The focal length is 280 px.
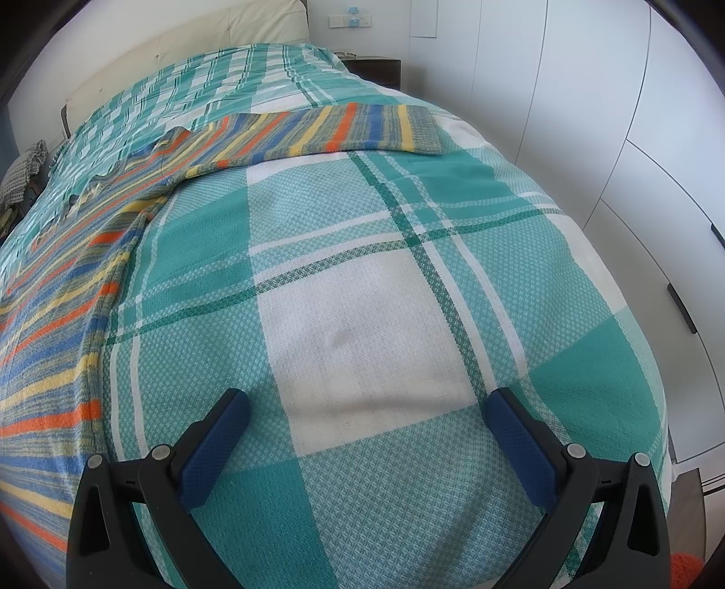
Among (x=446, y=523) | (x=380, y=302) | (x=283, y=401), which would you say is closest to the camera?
(x=446, y=523)

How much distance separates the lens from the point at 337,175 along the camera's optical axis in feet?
0.541

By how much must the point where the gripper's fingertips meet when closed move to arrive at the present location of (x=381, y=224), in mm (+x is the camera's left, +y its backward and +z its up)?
(-7, -10, 80)

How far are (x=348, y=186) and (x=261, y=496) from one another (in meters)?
0.162

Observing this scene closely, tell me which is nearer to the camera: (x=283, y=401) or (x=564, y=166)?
(x=283, y=401)

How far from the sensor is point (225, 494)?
0.074 metres

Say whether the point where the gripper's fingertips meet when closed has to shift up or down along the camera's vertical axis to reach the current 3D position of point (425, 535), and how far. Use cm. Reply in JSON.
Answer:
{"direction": "down", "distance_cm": 3.7}

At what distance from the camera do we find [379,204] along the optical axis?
14.8 cm

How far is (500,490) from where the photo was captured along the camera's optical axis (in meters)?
0.075

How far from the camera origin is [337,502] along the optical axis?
2.95 inches

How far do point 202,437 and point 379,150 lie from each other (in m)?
0.203

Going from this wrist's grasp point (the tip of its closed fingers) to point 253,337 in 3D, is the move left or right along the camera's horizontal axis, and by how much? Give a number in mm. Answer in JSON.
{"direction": "left", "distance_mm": 47}

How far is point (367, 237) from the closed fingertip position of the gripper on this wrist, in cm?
7.2

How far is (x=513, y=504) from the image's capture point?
70 mm

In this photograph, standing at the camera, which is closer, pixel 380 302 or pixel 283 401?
pixel 283 401

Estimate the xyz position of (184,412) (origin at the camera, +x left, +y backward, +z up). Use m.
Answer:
(0.073, -0.090, -0.041)

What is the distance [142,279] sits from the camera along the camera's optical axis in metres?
0.129

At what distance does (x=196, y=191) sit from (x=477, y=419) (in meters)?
0.235

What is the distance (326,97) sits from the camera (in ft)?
0.887

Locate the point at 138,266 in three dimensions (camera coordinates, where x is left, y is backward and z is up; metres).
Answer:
(0.149, -0.137, 0.028)

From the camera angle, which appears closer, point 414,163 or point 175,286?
point 175,286

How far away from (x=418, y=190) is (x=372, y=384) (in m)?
0.118

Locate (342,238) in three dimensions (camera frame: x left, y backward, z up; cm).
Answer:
(1.1, -13.4, 3.5)

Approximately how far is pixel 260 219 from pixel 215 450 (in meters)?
0.123

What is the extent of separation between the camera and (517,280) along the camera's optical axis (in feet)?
0.394

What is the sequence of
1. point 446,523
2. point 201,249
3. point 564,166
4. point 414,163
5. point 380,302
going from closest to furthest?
point 446,523 < point 380,302 < point 201,249 < point 414,163 < point 564,166

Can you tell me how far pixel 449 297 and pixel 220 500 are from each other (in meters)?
0.121
